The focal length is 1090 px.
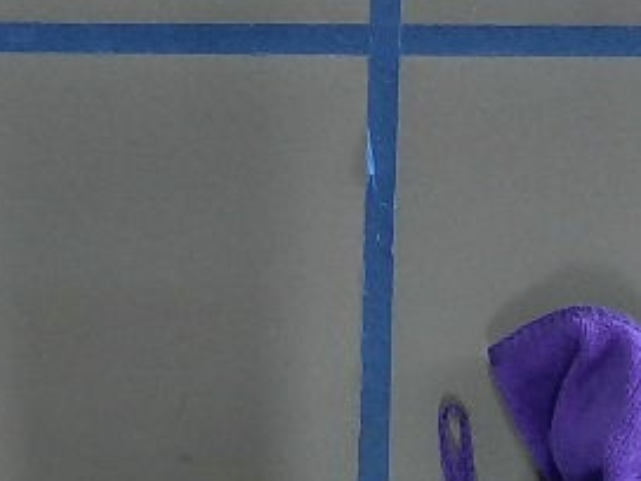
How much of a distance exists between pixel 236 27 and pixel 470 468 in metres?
0.162

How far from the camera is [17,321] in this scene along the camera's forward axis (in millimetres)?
365

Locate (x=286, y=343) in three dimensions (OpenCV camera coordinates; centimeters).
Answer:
(-1.1, 3.4, 35.7)

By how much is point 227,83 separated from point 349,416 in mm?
116

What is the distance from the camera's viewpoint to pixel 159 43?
359mm

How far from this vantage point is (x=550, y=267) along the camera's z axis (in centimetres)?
35.0

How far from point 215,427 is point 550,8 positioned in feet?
0.572

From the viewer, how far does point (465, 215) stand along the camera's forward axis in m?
0.352

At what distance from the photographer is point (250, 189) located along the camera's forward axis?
1.174 ft

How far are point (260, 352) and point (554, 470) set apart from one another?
102mm

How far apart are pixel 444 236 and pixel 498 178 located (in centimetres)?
2.6

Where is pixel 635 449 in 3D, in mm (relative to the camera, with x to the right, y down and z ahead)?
(92, 61, 317)

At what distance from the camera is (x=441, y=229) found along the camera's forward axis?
353 millimetres

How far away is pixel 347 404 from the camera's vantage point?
35.6 cm

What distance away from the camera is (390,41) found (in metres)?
0.353

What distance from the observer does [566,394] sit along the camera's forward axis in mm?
337

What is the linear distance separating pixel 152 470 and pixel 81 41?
0.144 m

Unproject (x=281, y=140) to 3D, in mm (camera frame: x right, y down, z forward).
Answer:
(-13, -33, 357)
